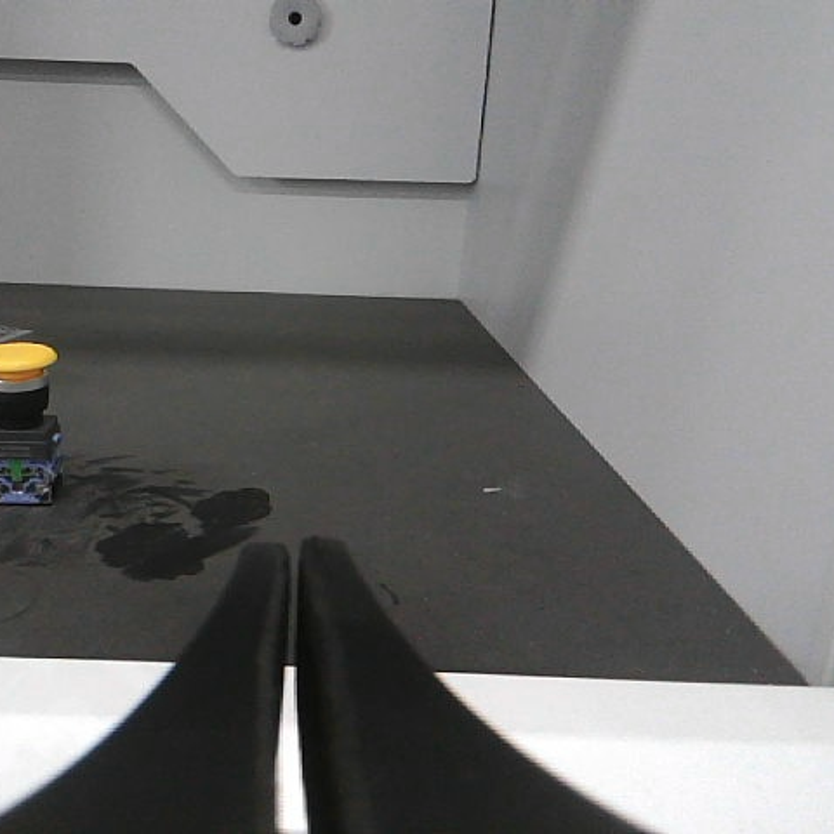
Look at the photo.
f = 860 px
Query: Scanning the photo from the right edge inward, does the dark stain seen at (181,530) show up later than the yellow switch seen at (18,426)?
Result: No
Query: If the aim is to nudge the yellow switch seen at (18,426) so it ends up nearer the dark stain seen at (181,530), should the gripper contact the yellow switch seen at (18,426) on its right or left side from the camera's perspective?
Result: Left
